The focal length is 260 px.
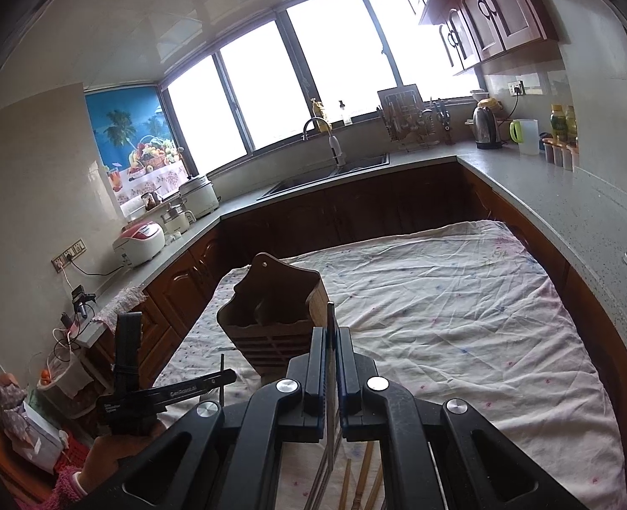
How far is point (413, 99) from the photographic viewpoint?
1.304m

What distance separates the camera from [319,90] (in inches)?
67.43

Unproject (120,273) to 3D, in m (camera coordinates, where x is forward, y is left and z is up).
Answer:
(1.309, 1.229, -0.097)

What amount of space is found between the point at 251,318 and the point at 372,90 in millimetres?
1871

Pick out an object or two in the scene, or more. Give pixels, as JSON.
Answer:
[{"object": "thin grey metal chopstick", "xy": [330, 315]}]

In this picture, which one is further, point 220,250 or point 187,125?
point 187,125

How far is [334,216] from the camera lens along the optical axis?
140.9cm

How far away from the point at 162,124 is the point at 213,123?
0.532 meters

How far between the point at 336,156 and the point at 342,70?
2.445 feet

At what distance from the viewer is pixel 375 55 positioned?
146.7cm

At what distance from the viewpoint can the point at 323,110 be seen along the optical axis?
5.391ft

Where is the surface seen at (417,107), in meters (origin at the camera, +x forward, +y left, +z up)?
(1.306, -0.616, 0.912)

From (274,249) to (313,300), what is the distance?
1.327 m

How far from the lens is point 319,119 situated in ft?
5.214

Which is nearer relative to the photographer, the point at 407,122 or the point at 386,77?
the point at 407,122

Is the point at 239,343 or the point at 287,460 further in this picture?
the point at 239,343

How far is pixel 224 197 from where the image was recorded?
7.253 ft

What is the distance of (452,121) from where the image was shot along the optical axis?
52.32 inches
